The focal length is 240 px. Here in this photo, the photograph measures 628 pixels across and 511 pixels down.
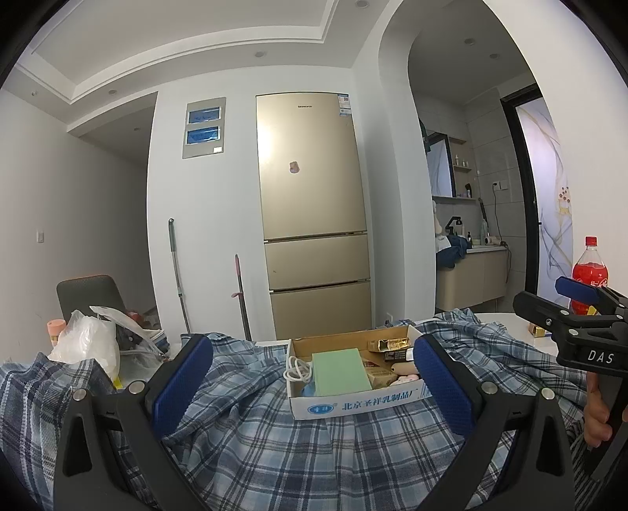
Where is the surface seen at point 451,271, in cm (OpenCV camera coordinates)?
(89.4, 4.0, 138.3)

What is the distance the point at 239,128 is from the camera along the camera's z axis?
1.522 m

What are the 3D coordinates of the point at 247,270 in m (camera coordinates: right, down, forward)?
(-0.459, 0.038, 1.638)

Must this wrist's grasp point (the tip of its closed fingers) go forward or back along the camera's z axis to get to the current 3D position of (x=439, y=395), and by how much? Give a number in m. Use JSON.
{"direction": "back", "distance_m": 0.050}

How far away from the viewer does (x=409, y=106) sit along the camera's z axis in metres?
1.257

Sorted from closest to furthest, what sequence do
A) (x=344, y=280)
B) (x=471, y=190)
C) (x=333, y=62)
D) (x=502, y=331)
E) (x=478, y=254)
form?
(x=502, y=331)
(x=344, y=280)
(x=478, y=254)
(x=333, y=62)
(x=471, y=190)

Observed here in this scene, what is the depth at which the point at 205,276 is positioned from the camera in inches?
62.89

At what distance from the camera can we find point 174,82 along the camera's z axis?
1364 millimetres

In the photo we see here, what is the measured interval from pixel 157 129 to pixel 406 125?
185.6cm

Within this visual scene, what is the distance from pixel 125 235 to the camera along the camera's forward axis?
2602 millimetres

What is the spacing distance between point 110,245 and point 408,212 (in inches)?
130.20

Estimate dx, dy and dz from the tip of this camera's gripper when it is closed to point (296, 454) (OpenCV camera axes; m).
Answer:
(-0.018, 0.171, 0.071)

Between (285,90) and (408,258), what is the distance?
5.118 ft

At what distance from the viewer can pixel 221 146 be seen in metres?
1.518

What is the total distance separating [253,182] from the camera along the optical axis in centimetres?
158.4

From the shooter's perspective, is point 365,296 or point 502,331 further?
point 365,296

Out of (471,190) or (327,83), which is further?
(471,190)

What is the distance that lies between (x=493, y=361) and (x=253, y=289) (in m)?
1.540

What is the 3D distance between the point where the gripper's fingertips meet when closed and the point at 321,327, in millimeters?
1133

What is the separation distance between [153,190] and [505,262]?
2.764 m

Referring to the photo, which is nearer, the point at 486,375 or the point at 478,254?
the point at 486,375

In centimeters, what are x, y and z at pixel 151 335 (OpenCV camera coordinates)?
(-37.8, 16.2, 45.1)

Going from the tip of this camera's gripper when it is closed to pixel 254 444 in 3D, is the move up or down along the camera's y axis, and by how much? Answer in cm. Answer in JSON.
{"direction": "down", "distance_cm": 17.3}

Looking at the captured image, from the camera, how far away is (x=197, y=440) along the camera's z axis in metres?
0.193

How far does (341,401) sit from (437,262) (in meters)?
1.403

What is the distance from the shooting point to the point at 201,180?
152.4 centimetres

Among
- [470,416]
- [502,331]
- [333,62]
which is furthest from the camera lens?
[333,62]
